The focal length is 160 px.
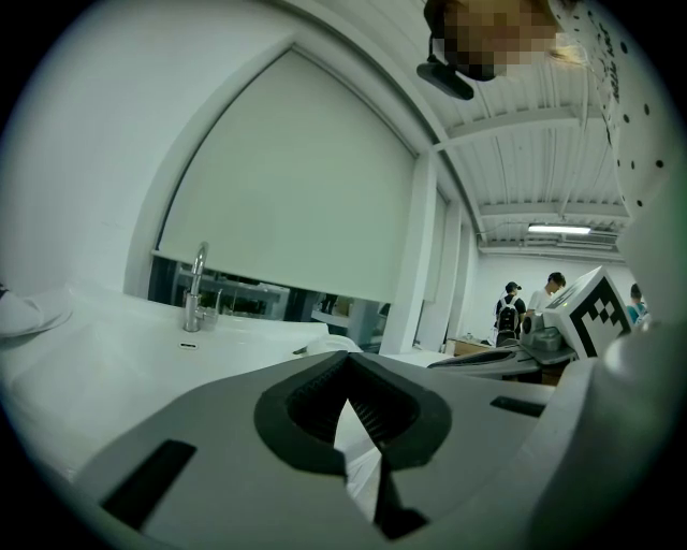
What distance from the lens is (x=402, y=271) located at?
1372 mm

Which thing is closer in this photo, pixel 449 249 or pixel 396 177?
pixel 396 177

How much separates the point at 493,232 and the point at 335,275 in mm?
3806

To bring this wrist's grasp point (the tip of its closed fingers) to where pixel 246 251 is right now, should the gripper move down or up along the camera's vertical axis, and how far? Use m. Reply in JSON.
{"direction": "up", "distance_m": 0.146}

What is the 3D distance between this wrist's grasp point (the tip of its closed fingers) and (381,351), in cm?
139.8

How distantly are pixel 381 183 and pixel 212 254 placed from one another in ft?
3.88

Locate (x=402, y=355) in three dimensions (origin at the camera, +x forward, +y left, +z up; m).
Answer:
(1.221, -0.474, -0.682)

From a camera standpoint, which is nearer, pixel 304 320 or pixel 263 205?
pixel 263 205

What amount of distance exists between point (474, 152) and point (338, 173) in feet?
6.22

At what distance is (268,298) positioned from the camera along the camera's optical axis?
4.125ft

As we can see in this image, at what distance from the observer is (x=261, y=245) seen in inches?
26.69

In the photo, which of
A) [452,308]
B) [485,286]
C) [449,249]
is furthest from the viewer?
[485,286]

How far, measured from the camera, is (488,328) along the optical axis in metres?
2.71

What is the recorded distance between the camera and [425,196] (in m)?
1.34

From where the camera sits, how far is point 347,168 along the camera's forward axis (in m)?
0.92

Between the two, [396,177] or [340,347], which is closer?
[340,347]

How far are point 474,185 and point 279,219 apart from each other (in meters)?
2.78

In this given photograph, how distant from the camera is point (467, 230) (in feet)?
8.12

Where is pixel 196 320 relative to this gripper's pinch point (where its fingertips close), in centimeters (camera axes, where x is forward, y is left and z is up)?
(25.2, 43.6, -8.5)

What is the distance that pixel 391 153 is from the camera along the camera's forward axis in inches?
46.84

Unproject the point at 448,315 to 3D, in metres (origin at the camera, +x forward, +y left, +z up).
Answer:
(1.844, -1.328, -0.544)

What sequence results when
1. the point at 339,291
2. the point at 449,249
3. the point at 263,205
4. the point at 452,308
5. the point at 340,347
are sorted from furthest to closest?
1. the point at 452,308
2. the point at 449,249
3. the point at 339,291
4. the point at 263,205
5. the point at 340,347

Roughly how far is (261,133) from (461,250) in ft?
10.28

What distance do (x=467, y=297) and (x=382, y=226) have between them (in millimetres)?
2472

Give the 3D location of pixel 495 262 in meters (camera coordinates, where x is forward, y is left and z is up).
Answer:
(2.875, -3.395, 0.235)

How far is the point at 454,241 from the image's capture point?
1939 mm

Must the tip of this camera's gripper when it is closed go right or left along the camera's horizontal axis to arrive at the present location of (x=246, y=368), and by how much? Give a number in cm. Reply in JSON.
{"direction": "left", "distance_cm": 25.2}
